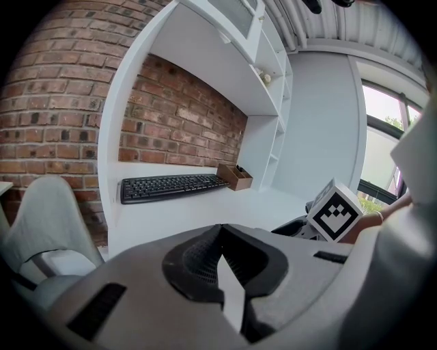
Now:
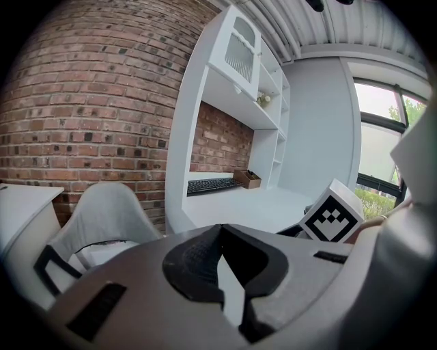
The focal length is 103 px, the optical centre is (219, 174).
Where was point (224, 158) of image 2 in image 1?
[207, 149]
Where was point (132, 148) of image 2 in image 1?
[78, 130]
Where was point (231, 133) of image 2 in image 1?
[217, 116]
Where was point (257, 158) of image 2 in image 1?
[250, 151]
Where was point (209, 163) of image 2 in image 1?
[185, 152]
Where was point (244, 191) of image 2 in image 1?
[229, 192]
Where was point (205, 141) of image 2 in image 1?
[179, 121]
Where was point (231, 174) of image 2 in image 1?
[215, 170]
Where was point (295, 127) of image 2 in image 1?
[296, 119]
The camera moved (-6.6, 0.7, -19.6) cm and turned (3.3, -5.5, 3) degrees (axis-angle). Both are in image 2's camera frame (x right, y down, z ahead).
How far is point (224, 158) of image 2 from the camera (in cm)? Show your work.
Same point in image 1: (207, 149)
Lens distortion: small
With the camera's turn undone = (207, 149) rotated by (-3.3, 5.5, -3) degrees = (216, 156)
Shift in x = 216 - 224 = -8 px, too small to triangulate
Depth by eye ≈ 84.9 cm
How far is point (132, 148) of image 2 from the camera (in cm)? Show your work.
Same point in image 1: (78, 130)
Lens distortion: too large to triangulate
Depth by eye ≈ 41.8 cm
